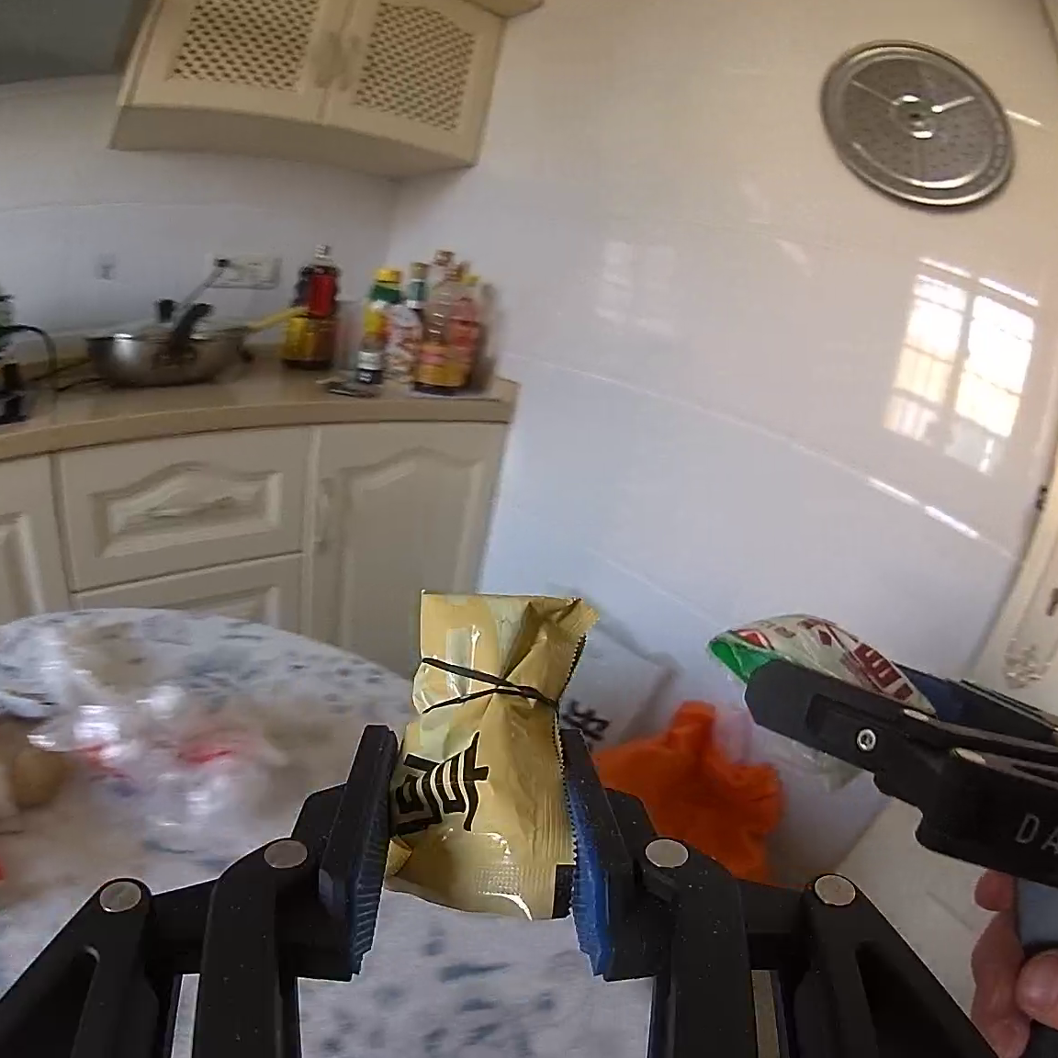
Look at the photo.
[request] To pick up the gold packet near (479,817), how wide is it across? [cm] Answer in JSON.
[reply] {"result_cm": 3.1}
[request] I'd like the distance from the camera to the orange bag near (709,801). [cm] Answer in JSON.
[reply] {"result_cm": 75.9}
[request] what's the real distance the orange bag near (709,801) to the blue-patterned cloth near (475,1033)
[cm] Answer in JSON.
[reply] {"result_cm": 68.2}
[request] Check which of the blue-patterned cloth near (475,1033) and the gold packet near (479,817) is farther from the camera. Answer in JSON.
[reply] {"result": "blue-patterned cloth"}
